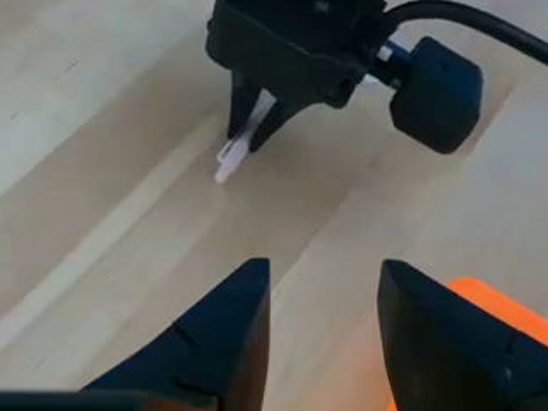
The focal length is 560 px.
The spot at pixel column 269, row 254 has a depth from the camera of 310 mm.
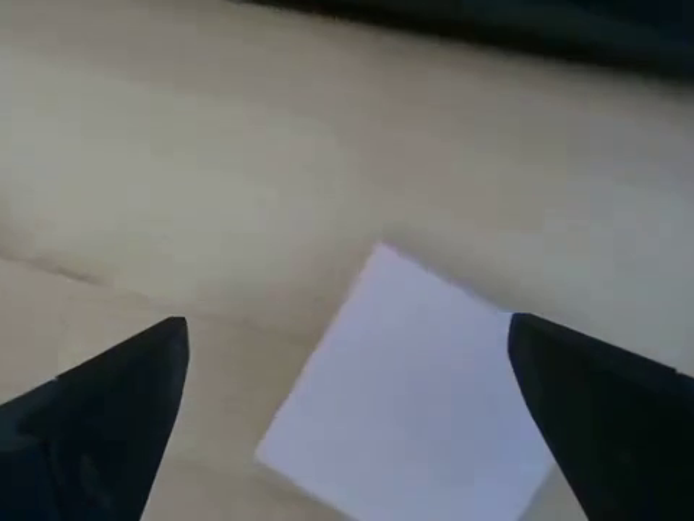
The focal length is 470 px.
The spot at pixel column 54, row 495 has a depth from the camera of 56 mm.
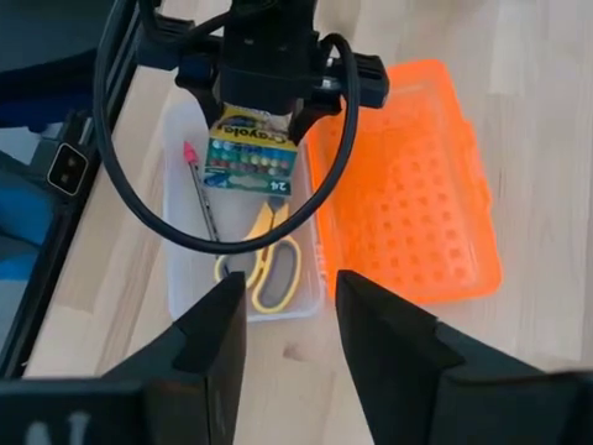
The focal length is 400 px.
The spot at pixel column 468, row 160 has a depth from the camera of 394 mm.
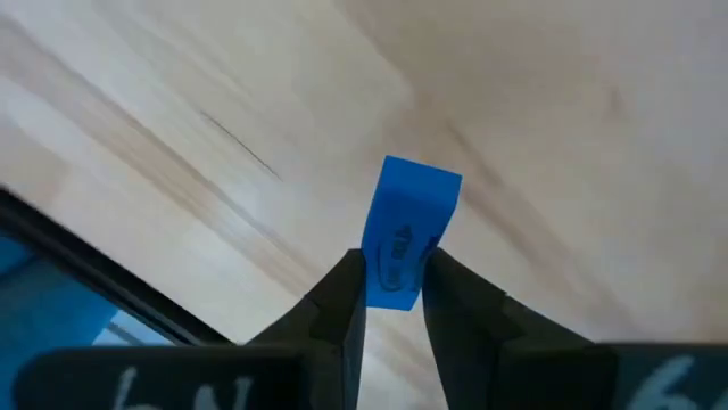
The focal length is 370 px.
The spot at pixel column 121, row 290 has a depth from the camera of 214 mm.
